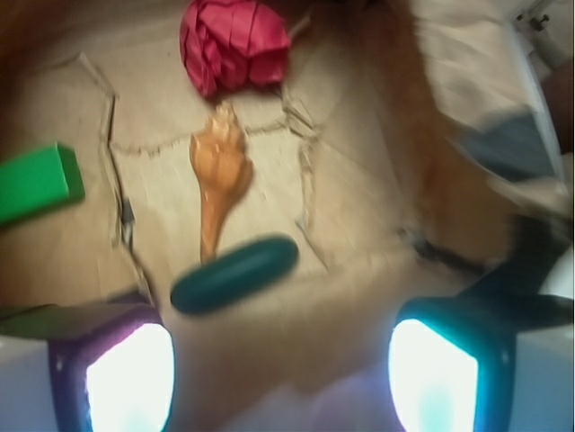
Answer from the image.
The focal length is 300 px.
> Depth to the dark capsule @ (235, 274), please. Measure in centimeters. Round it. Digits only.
15
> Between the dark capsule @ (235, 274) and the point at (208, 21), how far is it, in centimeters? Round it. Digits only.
12
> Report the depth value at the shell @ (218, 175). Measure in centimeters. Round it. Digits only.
15
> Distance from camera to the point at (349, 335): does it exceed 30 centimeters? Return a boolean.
false
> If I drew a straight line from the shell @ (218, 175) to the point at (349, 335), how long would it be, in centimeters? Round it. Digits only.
12
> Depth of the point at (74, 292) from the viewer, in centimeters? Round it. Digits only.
16
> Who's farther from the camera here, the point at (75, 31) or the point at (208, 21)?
point at (75, 31)
